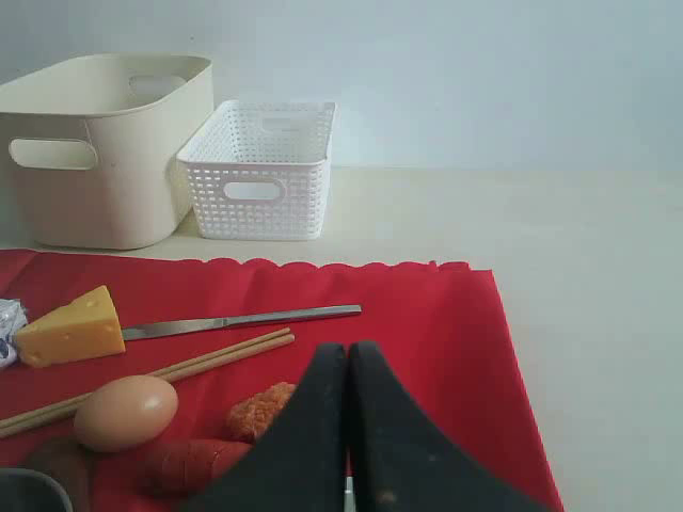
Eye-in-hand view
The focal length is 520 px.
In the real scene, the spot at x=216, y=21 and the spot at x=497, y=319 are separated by 478 millimetres, point to point.
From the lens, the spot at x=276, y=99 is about 685 millimetres away.
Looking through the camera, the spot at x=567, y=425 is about 348 millimetres away.
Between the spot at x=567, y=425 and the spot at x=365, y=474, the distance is 319 millimetres.
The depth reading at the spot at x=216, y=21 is 639 millimetres.
